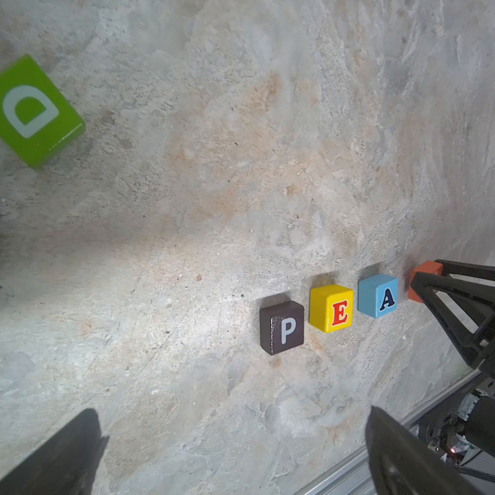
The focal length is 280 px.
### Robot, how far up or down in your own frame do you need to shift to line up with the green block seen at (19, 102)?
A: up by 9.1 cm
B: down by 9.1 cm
A

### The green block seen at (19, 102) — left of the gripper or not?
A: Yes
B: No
A

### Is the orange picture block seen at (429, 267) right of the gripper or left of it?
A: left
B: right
B

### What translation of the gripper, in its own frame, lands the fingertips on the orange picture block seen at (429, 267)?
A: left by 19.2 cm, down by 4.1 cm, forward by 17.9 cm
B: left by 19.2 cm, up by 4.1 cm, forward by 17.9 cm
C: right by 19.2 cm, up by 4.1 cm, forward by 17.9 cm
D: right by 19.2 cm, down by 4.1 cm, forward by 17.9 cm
D

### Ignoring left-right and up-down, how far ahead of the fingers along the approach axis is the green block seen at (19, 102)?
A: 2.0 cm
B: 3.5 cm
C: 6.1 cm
C

